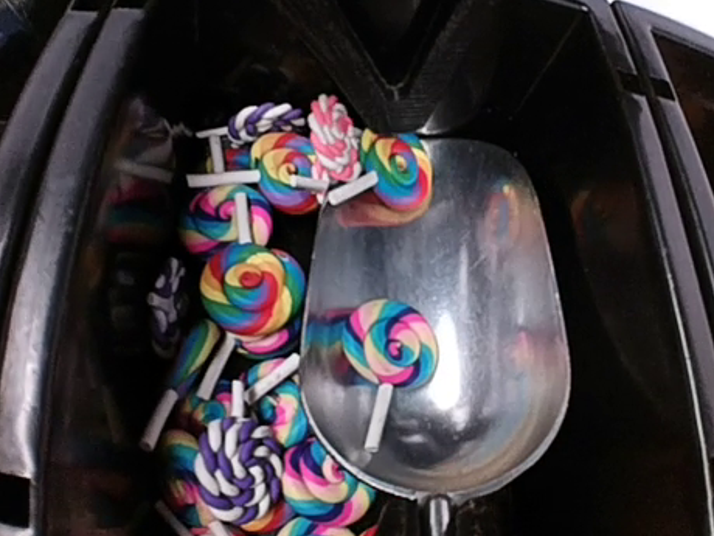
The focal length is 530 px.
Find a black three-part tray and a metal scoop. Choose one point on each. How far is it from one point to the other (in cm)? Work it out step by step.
Black three-part tray: at (651, 134), depth ≈ 11.6 cm
Metal scoop: at (469, 264), depth ≈ 12.9 cm
Offset in the image plane ≈ 5.3 cm
Depth offset = 12.9 - 11.6 = 1.3 cm
Distance = √(offset in the image plane² + depth offset²) = √(5.3² + 1.3²) = 5.5 cm
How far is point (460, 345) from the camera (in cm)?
12.0
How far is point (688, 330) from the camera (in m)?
0.097
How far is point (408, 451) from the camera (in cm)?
10.1
